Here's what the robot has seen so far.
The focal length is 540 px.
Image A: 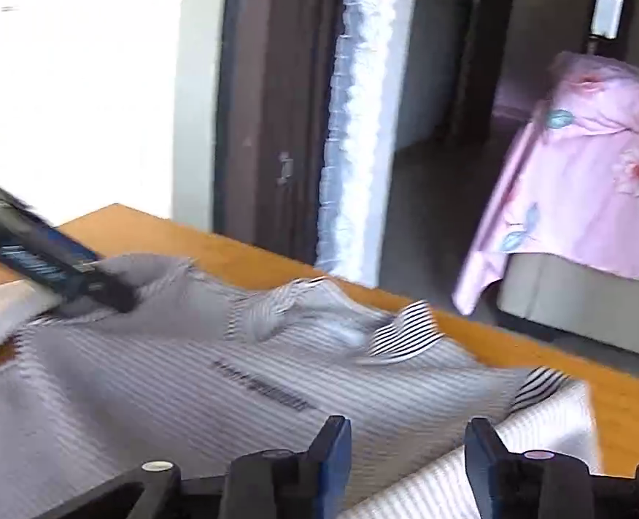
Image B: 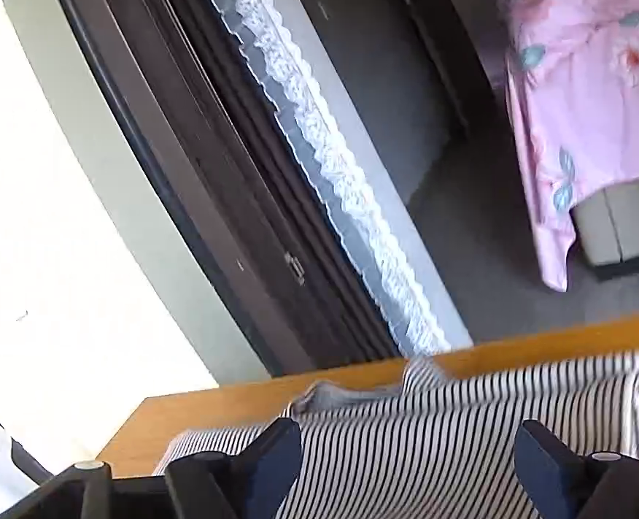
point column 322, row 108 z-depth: 79.5cm
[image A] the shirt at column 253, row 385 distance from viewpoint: 27.2cm
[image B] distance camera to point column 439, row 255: 174.9cm
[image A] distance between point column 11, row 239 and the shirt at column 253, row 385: 14.1cm
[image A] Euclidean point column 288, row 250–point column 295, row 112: 21.6cm
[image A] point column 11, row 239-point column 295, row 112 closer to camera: Point column 11, row 239
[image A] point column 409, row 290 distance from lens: 148.2cm
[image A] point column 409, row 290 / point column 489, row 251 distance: 34.4cm
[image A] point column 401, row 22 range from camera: 82.5cm
